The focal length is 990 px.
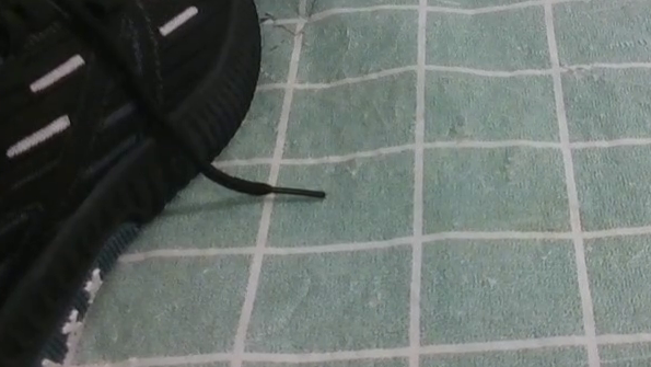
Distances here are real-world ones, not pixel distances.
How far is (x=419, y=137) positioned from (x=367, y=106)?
29 mm

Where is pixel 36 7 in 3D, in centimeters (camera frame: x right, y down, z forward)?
(-8.6, -5.3, 31.7)

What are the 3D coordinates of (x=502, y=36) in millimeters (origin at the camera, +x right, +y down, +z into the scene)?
(70, -59, 391)

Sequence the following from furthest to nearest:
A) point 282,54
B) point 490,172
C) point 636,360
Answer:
point 282,54 → point 490,172 → point 636,360

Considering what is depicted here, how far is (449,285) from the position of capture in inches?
11.94

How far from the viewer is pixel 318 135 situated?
1.208 ft

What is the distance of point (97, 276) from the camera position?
1.063 feet

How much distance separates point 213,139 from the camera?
35.8 cm

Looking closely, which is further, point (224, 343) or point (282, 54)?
point (282, 54)

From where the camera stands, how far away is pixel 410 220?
1.072ft

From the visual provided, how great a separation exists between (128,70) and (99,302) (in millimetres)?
74

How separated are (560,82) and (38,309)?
0.195 m

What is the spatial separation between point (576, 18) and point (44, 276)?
22.2 centimetres

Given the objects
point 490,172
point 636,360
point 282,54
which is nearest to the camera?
point 636,360

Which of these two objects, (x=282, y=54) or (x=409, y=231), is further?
(x=282, y=54)

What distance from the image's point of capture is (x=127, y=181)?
327mm

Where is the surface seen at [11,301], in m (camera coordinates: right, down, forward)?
(-0.086, 0.033, 0.291)

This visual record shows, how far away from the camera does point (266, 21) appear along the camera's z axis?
1.414 ft

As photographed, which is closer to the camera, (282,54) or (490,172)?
(490,172)

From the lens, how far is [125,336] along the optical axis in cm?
31.7

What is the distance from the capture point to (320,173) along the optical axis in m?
0.353

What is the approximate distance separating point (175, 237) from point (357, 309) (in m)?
0.075
